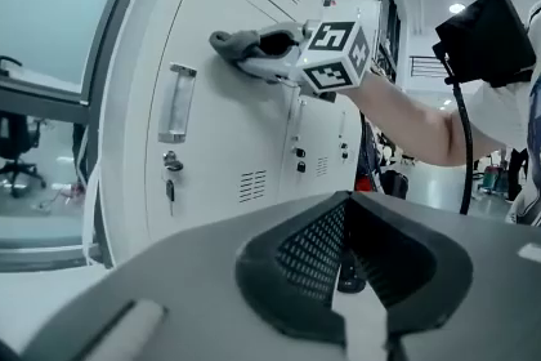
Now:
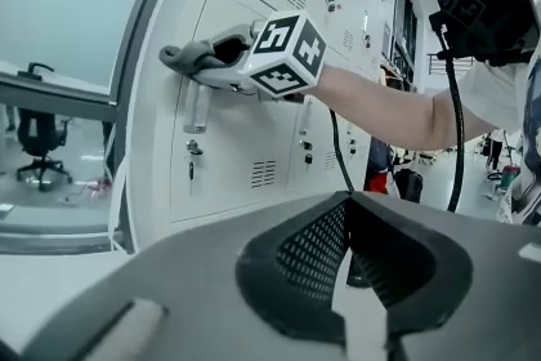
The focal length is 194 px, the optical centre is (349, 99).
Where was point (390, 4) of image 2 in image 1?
[378, 5]
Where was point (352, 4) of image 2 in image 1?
[346, 0]
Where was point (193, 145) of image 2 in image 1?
[171, 157]
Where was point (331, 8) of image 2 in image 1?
[327, 2]
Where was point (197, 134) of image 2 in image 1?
[176, 144]
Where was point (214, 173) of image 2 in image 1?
[197, 188]
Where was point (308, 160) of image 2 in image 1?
[301, 168]
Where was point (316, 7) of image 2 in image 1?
[311, 0]
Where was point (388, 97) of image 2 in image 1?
moved
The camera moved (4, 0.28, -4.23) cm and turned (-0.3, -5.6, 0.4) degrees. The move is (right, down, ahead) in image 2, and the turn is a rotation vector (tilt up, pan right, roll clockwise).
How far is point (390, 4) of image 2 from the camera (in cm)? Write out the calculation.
Same point in image 1: (378, 5)
Lens distortion: too large to triangulate
Depth ~ 243.8 cm
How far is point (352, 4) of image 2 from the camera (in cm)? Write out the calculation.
Same point in image 1: (346, 0)
Lens distortion: too large to triangulate
Depth ~ 71.0 cm
